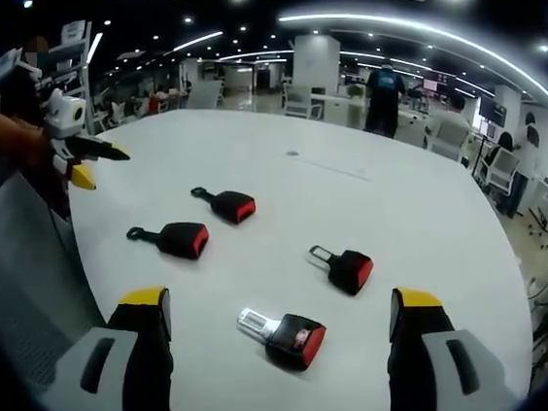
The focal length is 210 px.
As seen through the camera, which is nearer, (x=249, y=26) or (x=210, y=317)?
(x=210, y=317)

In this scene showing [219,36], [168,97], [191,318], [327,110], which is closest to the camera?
[191,318]

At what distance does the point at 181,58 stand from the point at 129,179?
670.2 cm

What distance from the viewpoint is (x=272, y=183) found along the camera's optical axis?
1.601 feet

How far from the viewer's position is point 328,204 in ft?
1.371

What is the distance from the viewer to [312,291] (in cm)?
24.5

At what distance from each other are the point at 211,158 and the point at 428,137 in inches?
88.60

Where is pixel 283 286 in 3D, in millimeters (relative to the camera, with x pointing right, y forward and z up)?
(12, 253, -105)

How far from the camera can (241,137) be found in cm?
84.1

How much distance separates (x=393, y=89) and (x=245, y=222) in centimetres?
282.1

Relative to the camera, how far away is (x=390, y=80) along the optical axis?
6.689ft

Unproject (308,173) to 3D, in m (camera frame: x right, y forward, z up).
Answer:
(0.092, 0.542, 0.086)

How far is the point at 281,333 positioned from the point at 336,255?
6.45 inches

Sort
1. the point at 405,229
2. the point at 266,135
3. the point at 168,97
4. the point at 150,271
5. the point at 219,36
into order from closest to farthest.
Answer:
the point at 150,271, the point at 405,229, the point at 266,135, the point at 168,97, the point at 219,36

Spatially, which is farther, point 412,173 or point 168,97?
point 168,97

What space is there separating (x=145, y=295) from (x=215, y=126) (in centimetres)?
108.4

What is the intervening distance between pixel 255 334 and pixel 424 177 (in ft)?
2.316

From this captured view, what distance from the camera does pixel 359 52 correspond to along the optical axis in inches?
156.26

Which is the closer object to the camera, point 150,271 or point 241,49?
point 150,271

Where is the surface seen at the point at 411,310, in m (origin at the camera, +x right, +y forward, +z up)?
(0.068, 0.076, -0.052)

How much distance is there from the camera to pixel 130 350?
0.168 feet

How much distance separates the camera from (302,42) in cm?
400.6

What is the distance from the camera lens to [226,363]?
16.2cm
